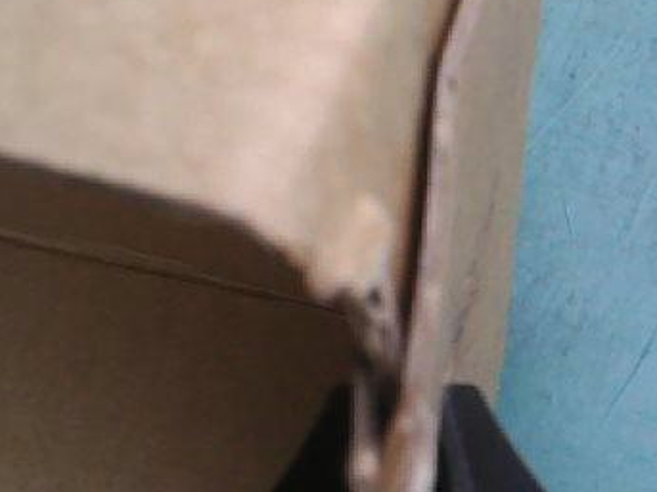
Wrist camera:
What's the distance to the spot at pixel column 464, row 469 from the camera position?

Depth: 0.096 m.

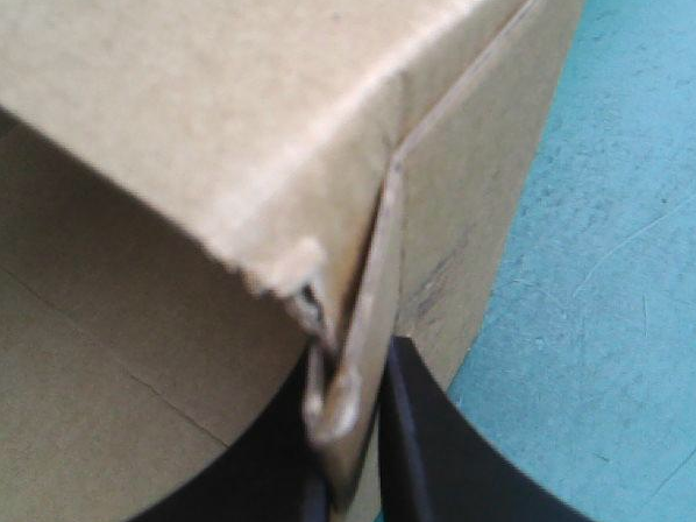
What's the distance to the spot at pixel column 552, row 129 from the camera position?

Depth: 0.291 m.

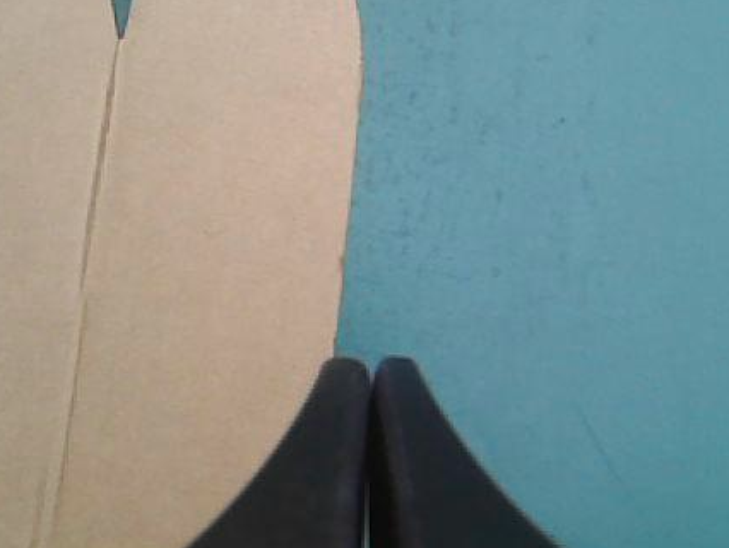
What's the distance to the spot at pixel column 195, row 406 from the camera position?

Depth: 0.336 m.

